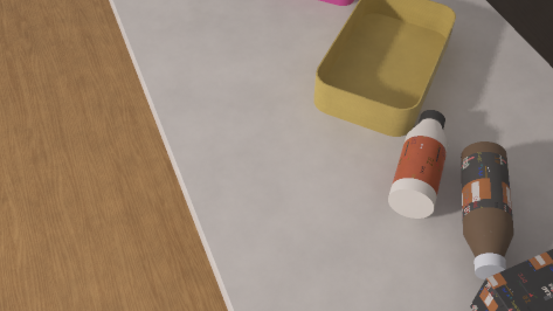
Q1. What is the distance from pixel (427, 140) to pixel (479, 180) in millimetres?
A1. 71 mm

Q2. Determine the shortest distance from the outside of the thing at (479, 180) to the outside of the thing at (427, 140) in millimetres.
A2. 16 mm

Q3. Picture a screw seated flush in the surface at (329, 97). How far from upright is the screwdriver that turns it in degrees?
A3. 90 degrees

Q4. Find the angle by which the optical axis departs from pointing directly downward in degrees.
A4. 39 degrees

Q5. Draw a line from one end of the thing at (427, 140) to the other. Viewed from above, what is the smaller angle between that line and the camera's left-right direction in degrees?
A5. 70 degrees

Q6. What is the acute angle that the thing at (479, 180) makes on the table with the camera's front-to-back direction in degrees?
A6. 9 degrees

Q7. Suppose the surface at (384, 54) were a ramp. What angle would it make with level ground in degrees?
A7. 0 degrees

